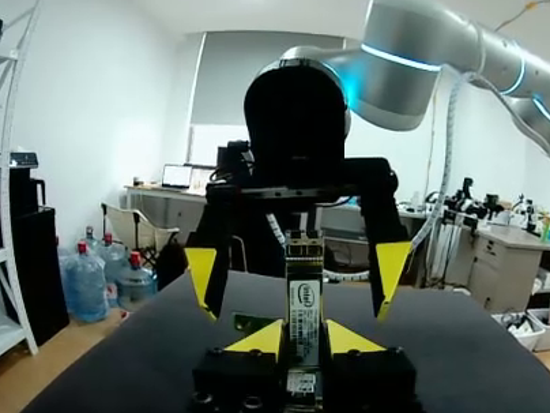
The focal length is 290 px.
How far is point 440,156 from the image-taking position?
2.705 m

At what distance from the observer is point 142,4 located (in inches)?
80.01

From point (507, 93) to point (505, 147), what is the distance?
10.591 ft

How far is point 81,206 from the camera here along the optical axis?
188.8cm

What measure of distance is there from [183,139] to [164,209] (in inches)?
32.67

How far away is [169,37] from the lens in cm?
266.5

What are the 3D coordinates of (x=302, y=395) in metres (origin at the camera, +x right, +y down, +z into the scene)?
(0.010, 0.080, 0.102)

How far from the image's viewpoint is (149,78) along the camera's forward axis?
2.521m

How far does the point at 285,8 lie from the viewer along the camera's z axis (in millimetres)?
2287

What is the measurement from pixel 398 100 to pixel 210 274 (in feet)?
0.891

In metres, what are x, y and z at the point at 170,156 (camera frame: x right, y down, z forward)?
(-1.211, -0.582, 3.134)

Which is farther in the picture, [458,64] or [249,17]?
[249,17]

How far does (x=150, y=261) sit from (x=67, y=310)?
806 mm

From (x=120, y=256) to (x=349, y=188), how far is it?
73.08 inches

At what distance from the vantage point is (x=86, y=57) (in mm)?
1625

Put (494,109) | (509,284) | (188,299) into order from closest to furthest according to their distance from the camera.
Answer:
(188,299), (509,284), (494,109)

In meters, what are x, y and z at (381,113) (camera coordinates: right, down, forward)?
(0.124, -0.110, 0.308)

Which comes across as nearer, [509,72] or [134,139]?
[509,72]

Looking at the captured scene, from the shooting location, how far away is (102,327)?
4.616ft

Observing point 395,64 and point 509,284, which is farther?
point 509,284

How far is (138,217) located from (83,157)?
0.724 meters

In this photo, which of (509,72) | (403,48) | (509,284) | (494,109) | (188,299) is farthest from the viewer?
(494,109)

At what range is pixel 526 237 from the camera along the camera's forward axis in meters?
1.621
